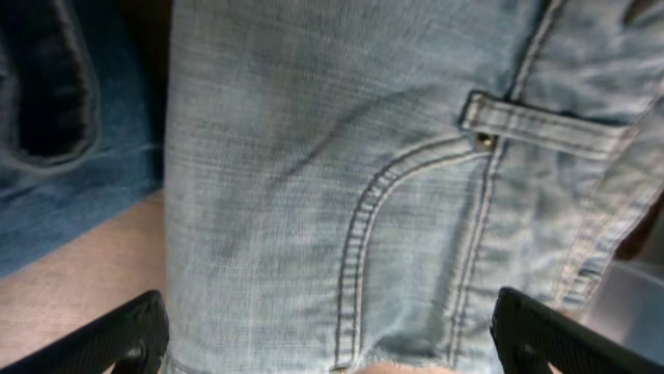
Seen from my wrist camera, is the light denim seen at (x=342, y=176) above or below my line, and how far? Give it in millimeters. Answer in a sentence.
Go 23mm up.

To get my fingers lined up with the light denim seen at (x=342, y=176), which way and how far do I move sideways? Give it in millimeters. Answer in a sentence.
That's 4mm right.

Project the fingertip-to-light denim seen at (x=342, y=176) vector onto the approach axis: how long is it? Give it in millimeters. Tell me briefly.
Looks like 40mm.

